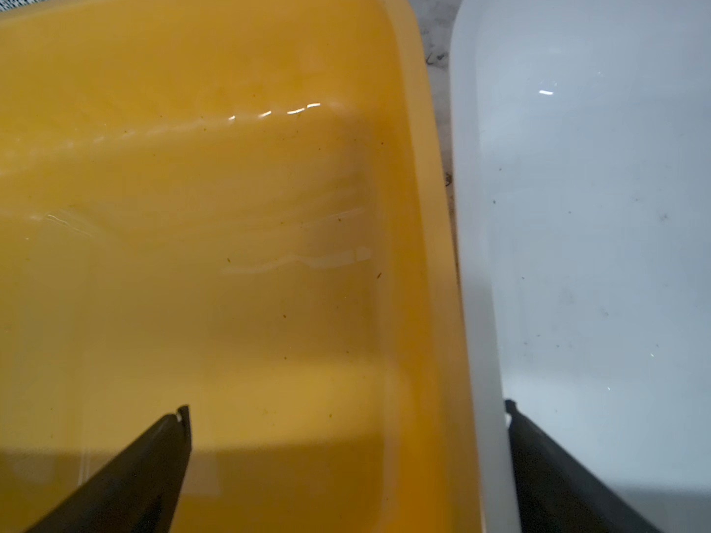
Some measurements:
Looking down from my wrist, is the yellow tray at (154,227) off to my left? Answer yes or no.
Yes.

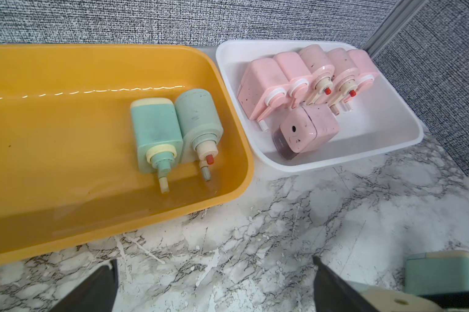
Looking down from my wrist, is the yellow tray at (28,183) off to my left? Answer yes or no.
Yes.

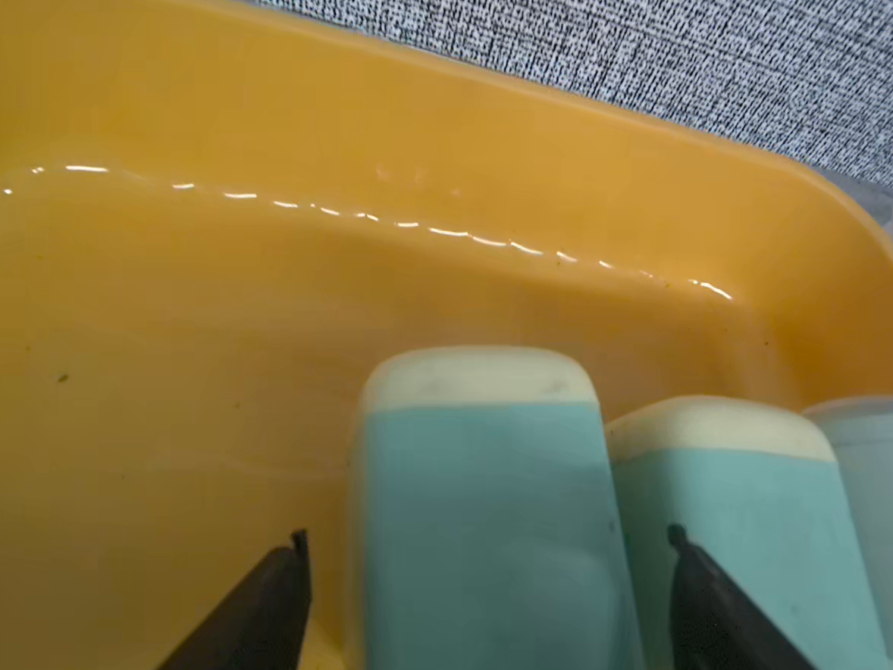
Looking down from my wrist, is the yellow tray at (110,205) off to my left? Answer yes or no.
Yes.

